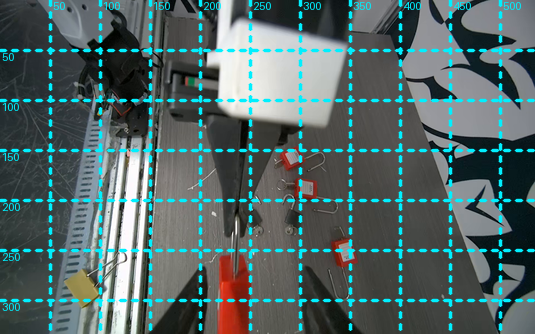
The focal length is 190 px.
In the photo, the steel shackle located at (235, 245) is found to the left of the gripper.
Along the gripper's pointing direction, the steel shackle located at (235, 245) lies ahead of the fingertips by 3cm.
